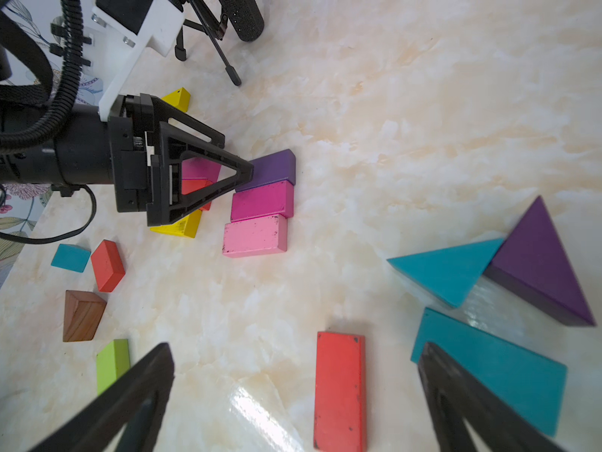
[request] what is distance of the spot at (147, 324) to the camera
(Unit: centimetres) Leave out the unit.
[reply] 26.8
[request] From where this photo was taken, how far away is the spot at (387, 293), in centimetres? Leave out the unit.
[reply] 17.5
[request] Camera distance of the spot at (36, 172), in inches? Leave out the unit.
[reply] 6.3
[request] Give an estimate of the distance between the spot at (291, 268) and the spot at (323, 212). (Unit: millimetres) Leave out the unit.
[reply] 51
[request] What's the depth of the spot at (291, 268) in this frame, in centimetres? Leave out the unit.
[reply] 21.2
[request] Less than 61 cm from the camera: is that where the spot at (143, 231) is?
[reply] Yes.
